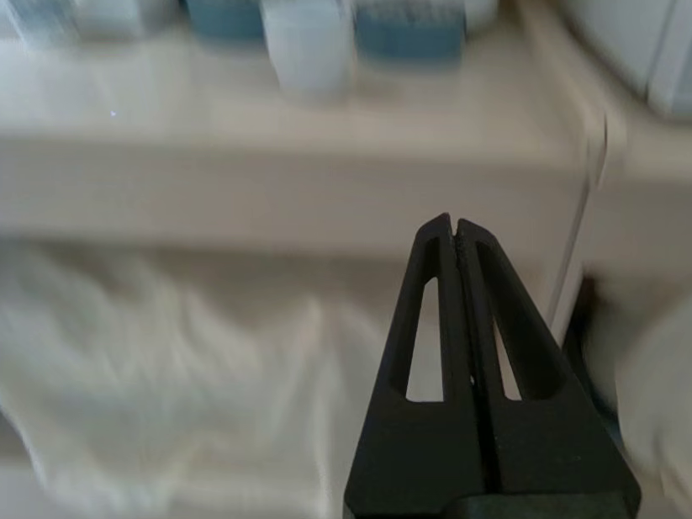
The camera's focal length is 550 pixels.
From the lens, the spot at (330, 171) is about 43.1 cm away.
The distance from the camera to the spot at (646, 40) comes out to 48.2 cm.
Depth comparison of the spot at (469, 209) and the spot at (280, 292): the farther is the spot at (280, 292).
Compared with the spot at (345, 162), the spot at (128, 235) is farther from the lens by 7.9 cm.
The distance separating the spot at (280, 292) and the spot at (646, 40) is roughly 49.3 cm.
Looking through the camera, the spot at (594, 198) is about 42.0 cm away.
